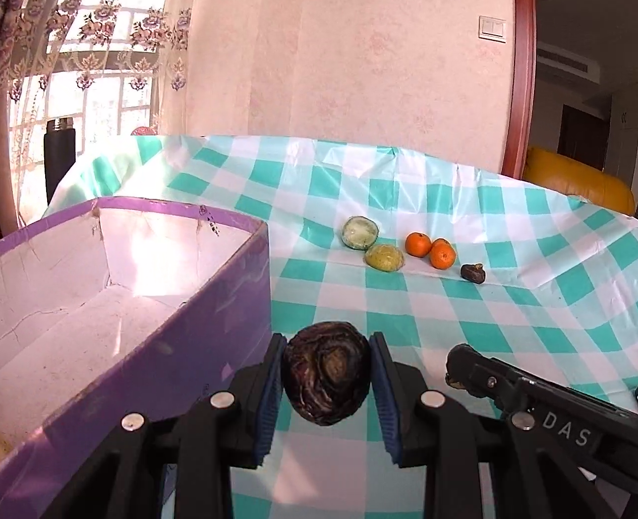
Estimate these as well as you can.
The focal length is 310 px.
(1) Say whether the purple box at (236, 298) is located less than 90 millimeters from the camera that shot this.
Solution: No
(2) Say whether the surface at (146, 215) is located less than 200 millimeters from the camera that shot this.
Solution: No
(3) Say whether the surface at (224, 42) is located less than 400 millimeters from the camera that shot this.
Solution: No
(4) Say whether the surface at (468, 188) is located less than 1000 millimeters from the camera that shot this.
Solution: Yes
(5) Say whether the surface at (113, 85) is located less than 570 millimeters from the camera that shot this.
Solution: No
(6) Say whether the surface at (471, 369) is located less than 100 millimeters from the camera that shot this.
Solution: No
